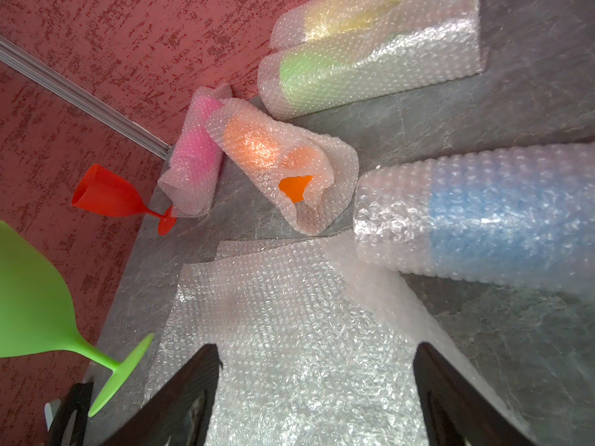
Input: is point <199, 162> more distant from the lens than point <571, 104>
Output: Yep
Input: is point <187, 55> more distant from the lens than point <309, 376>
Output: Yep
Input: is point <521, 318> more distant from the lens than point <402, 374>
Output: Nope
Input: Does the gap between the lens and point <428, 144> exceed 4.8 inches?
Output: Yep
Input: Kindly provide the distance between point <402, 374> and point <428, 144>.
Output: 9.0 inches
